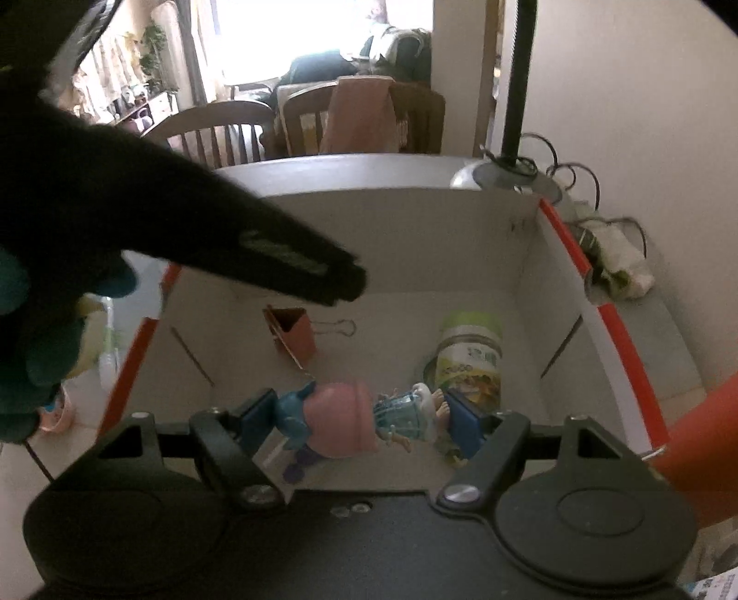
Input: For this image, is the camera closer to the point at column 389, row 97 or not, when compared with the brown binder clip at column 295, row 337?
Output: No.
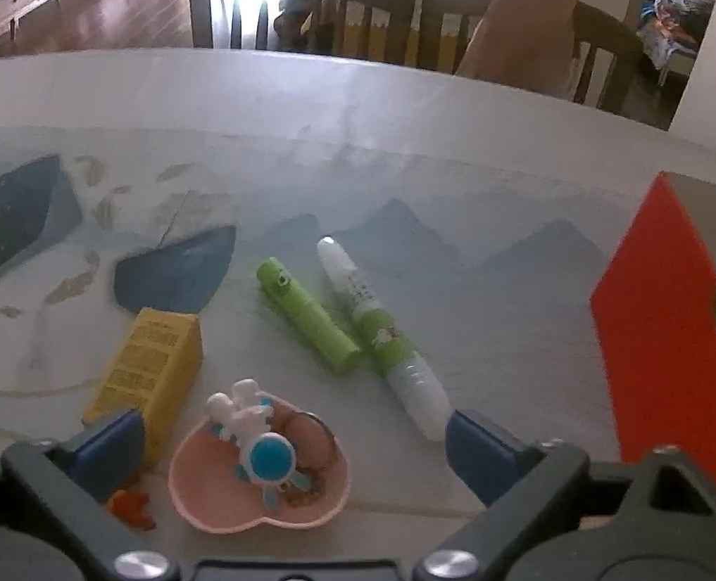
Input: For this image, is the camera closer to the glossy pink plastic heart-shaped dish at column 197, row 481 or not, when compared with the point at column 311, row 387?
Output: Yes.
